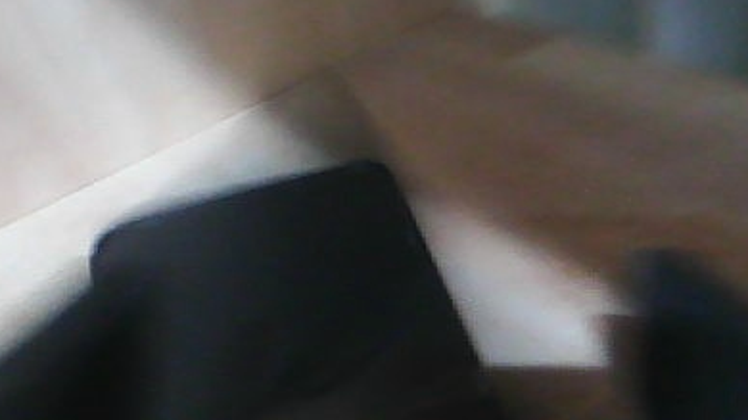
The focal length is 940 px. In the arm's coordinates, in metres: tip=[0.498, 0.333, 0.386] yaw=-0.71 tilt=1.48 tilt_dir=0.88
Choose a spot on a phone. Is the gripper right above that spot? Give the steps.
Phone: pixel (269, 290)
Spot straight below the gripper: below the image
Offset right in the image: about -0.037 m
Offset up in the image: about 0.078 m
Image right, in the arm's axes = (cos(yaw), sin(yaw)) = (cos(-0.71), sin(-0.71)) = (0.758, -0.652)
Image up, in the arm's axes = (-sin(yaw), cos(yaw)) = (0.652, 0.758)
Move = offset right * image right + offset up * image up = -0.037 * (0.758, -0.652) + 0.078 * (0.652, 0.758) = (0.023, 0.083) m
Goal = tip + move = (0.498, 0.333) + (0.023, 0.083) = (0.521, 0.416) m
Length of the move = sqrt(0.023^2 + 0.083^2) = 0.086 m
Lined up (within 0.02 m)? 0.086 >= 0.02, so no
